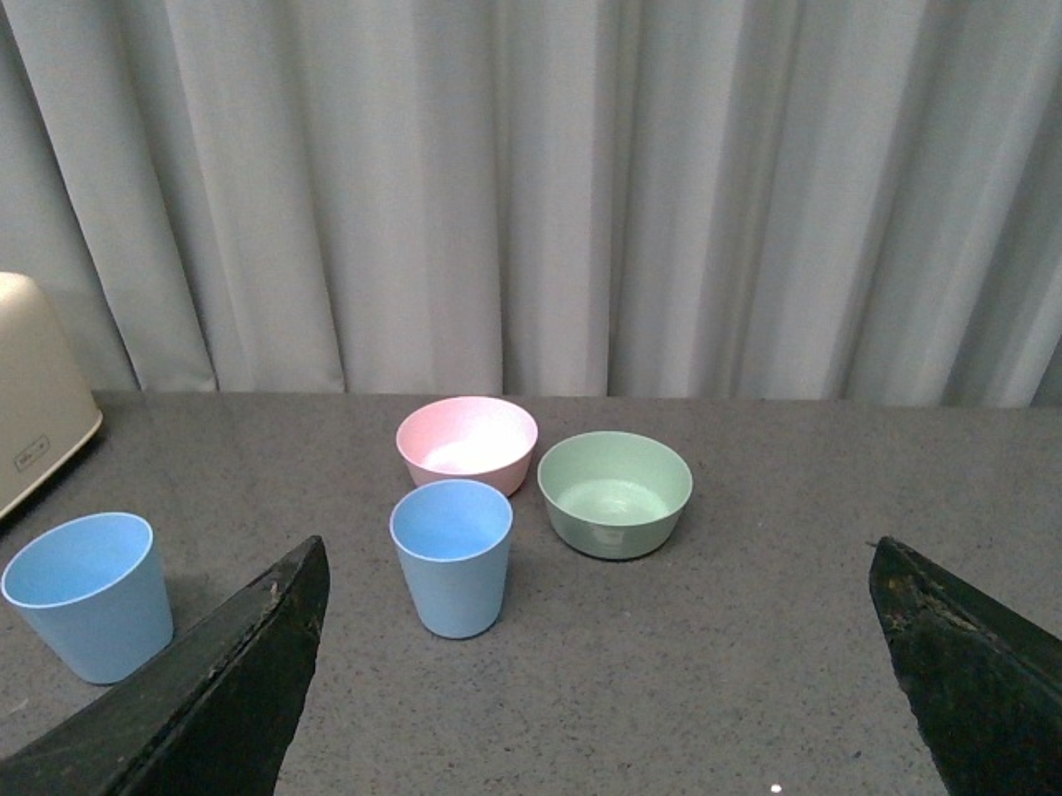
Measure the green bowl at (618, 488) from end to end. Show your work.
True span ≈ 11.3 cm
Opposite edges: (545, 495), (689, 495)
Apparent span = 689 − 545 = 144 px
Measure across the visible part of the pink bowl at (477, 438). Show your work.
True span ≈ 11.8 cm
Opposite edges: (397, 434), (532, 449)
Apparent span = √((532 − 397)² + (449 − 434)²) = 136 px
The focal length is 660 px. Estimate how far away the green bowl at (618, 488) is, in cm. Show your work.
Depth = focal length × true span / apparent span = 660 × 11.3 / 144 = 51.8 cm
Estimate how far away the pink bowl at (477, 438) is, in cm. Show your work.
Depth = focal length × true span / apparent span = 660 × 11.8 / 136 = 57.3 cm
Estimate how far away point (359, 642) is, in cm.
42.9
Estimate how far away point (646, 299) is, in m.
0.691
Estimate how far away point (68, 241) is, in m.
0.631
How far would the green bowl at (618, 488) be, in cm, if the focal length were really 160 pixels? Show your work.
Depth = focal length × true span / apparent span = 160 × 11.3 / 144 = 12.6 cm
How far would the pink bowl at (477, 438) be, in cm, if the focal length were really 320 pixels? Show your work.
Depth = focal length × true span / apparent span = 320 × 11.8 / 136 = 27.8 cm
